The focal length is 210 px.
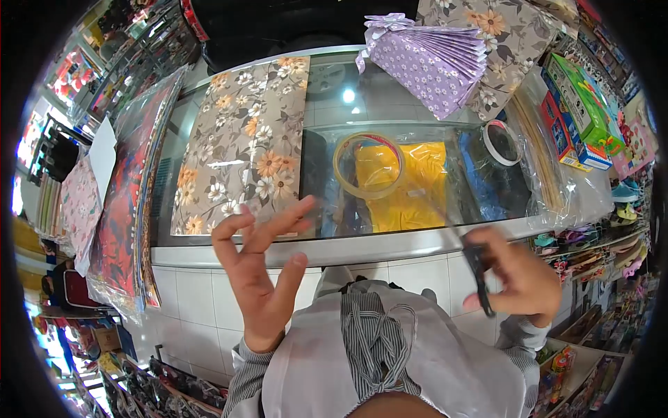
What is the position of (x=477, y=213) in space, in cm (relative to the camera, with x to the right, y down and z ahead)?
(29.9, -0.5, 39.1)

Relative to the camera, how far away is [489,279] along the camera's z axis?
0.204 meters

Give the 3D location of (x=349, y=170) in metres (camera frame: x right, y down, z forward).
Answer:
(0.022, -0.095, 0.444)

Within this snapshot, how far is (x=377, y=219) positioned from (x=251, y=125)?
0.275 m

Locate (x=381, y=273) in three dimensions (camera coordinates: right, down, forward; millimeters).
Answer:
(256, 349, 1248)

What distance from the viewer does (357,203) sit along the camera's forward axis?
42.6 cm

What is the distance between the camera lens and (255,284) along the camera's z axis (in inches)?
6.28

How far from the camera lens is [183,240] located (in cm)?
23.6

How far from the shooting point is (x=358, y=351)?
19.9 cm

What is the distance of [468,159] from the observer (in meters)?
0.396

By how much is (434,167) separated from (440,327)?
0.331 m

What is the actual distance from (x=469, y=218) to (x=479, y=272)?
279 millimetres

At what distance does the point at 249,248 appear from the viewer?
0.165 meters

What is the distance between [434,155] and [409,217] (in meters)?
0.156

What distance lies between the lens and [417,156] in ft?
1.443

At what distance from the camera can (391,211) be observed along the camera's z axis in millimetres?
411
